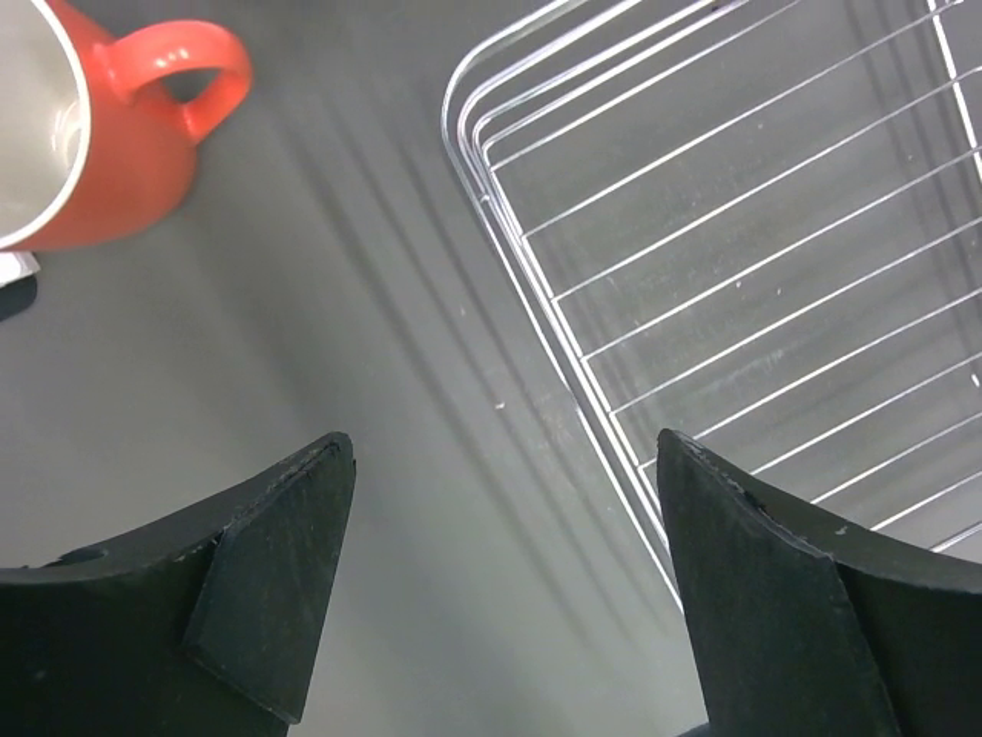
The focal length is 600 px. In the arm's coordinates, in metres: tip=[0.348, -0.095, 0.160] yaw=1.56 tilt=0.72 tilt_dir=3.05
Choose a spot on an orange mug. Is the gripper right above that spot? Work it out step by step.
Orange mug: at (97, 142)
Going straight down, the gripper lands at: (484, 363)
Offset right in the image ~ -0.112 m
Offset up in the image ~ 0.081 m
Image right, in the arm's axes = (cos(yaw), sin(yaw)) = (cos(1.56), sin(1.56)) = (0.011, 1.000)
Image up, in the arm's axes = (-sin(yaw), cos(yaw)) = (-1.000, 0.011)
Move = offset right * image right + offset up * image up = -0.112 * (0.011, 1.000) + 0.081 * (-1.000, 0.011) = (-0.082, -0.111) m
Target = tip + move = (0.348, -0.095) + (-0.082, -0.111) = (0.266, -0.206) m
Length of the move = sqrt((-0.082)**2 + (-0.111)**2) = 0.138 m
Lined up (within 0.02 m)? 0.138 >= 0.02, so no
